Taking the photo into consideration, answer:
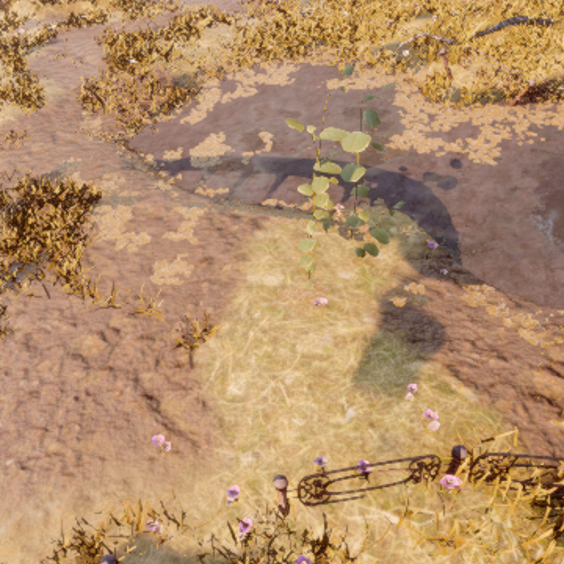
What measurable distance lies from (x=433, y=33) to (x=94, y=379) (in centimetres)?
1429

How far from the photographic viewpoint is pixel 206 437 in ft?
22.4

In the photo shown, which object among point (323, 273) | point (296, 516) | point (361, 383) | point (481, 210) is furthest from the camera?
point (481, 210)

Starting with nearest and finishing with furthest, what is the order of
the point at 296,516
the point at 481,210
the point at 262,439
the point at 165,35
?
1. the point at 296,516
2. the point at 262,439
3. the point at 481,210
4. the point at 165,35

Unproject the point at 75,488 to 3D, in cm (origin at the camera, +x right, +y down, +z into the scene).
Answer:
(-283, 283, 639)

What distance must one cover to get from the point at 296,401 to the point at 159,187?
6.96m

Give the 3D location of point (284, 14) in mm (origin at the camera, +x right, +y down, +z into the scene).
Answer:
(-44, -10402, 20808)

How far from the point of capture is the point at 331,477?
20.6 feet

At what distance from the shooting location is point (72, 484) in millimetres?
6434

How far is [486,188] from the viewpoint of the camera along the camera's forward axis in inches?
451

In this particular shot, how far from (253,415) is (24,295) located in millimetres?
5350

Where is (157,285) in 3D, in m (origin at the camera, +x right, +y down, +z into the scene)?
(-2.36, 0.10, 9.21)

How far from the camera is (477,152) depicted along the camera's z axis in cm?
1251

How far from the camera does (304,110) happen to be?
14.9 metres

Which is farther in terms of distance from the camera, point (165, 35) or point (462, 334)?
point (165, 35)

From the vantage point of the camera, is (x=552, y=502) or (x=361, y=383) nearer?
(x=552, y=502)

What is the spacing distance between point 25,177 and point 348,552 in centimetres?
1168

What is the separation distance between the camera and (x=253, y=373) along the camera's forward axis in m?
7.58

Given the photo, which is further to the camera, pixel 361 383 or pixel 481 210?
pixel 481 210

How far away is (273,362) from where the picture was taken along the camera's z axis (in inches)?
303

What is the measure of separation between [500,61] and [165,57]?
10330 millimetres

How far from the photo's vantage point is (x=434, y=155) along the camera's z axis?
1259 centimetres

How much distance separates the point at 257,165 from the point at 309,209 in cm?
238
